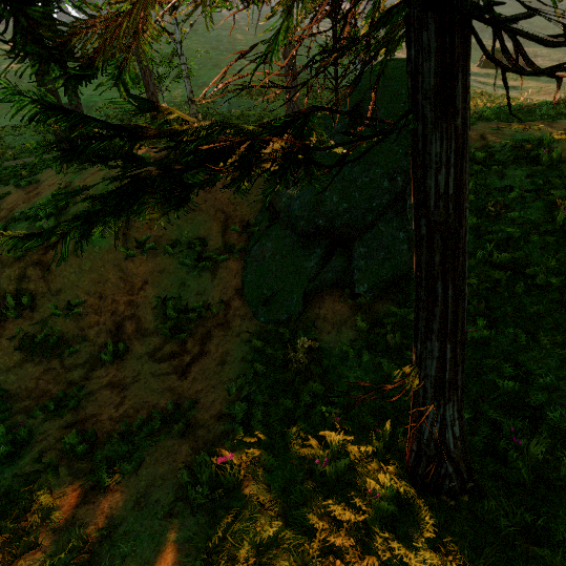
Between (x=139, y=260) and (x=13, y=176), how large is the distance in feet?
28.6

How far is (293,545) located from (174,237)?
6691 millimetres

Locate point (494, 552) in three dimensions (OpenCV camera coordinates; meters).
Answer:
(1.92, 2.46, 3.24)

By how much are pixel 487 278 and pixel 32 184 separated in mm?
13217

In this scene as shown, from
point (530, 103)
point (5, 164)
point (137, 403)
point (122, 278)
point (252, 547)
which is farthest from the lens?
point (5, 164)

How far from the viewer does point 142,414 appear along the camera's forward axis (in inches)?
221

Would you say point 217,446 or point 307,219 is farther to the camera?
point 307,219

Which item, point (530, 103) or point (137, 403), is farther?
point (530, 103)

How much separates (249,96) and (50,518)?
103ft

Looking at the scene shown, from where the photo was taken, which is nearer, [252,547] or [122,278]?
[252,547]

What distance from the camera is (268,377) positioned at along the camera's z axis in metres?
5.97

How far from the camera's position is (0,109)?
3254 cm

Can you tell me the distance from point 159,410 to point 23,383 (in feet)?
10.9

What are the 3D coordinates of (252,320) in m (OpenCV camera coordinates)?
(-0.66, 0.80, 7.14)

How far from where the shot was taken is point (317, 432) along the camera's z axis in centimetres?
474

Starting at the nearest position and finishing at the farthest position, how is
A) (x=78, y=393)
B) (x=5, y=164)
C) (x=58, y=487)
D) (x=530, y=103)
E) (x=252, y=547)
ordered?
(x=252, y=547) < (x=58, y=487) < (x=78, y=393) < (x=530, y=103) < (x=5, y=164)

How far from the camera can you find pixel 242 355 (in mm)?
6568

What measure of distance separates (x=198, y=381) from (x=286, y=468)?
2.51 meters

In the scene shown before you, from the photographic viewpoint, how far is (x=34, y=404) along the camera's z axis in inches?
244

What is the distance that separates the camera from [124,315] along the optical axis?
7656 mm

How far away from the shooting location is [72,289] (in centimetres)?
762

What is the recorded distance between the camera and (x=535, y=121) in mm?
9341

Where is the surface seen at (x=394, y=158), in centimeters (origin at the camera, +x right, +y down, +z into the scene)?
(217, -246, 660)
